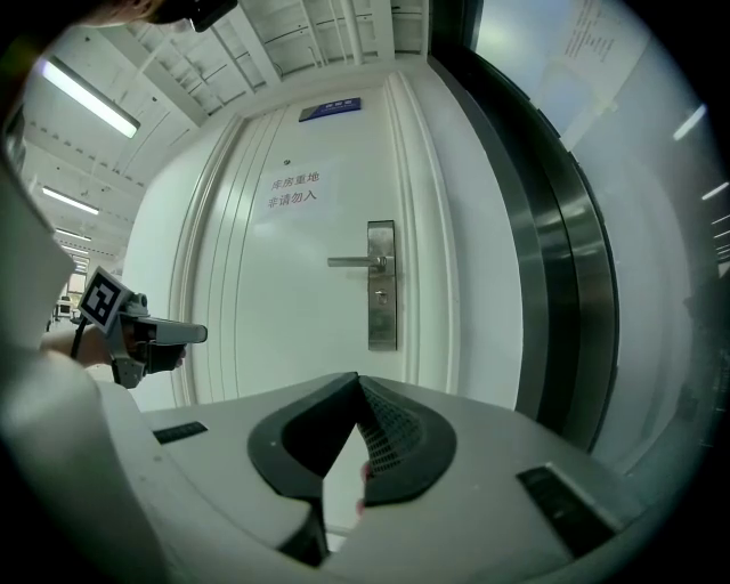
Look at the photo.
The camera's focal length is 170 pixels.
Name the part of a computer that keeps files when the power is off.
The storage drive, such as an SSD.

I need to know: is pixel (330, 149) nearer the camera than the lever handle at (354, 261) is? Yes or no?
No.

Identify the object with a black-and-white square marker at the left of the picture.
It is a hand-held gripper device with a marker tag attached.

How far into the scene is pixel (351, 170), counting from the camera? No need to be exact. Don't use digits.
Four hundred ninety-eight millimetres.

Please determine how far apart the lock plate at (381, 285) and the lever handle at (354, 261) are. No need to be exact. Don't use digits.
Ninety-six millimetres.

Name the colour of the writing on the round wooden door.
Red, but the door is white and rectangular.

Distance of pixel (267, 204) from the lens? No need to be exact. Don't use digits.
Five hundred twenty-six millimetres.

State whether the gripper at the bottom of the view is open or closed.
The gripper looks closed, with its tips meeting.

